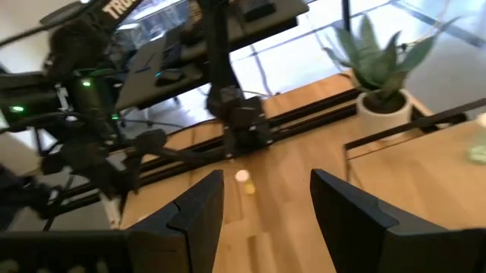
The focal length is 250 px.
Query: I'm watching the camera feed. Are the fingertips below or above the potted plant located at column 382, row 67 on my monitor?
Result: below
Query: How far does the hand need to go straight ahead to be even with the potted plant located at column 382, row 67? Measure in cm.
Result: 36.7cm
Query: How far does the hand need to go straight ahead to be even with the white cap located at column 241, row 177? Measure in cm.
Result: 34.8cm
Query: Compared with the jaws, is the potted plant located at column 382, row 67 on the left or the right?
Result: right
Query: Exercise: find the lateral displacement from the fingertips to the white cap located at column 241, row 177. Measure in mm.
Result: left: 25mm
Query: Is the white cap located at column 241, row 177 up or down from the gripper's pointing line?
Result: down
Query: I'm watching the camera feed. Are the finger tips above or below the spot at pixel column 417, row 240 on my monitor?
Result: above
